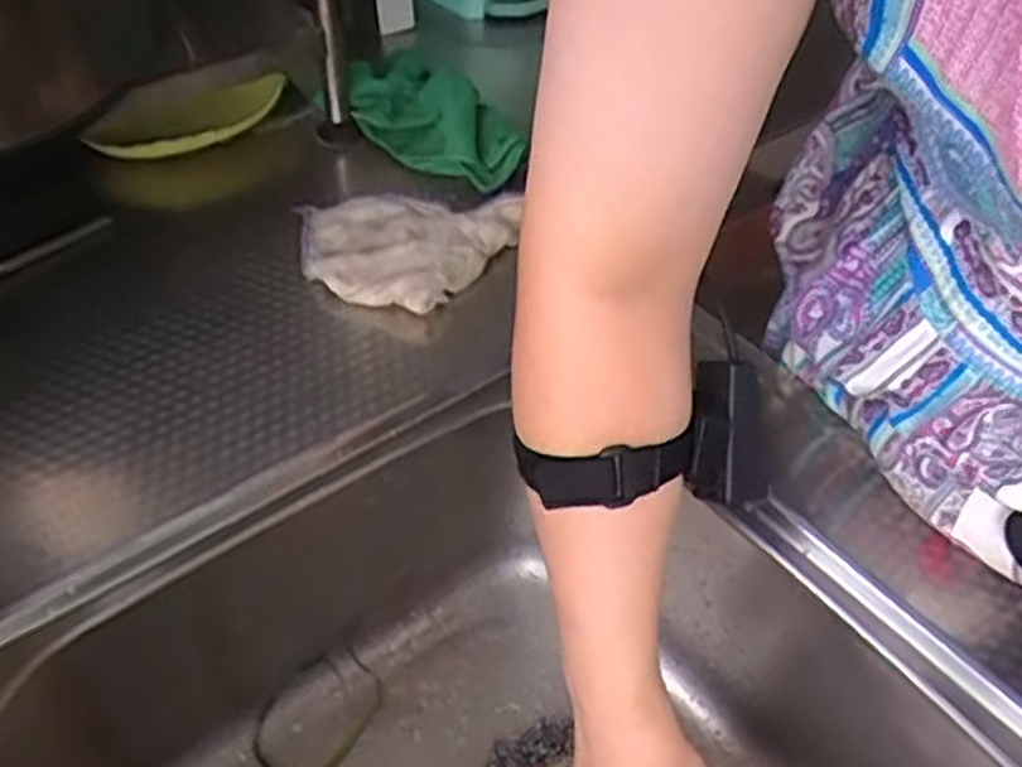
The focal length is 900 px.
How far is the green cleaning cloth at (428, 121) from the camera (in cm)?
72.9
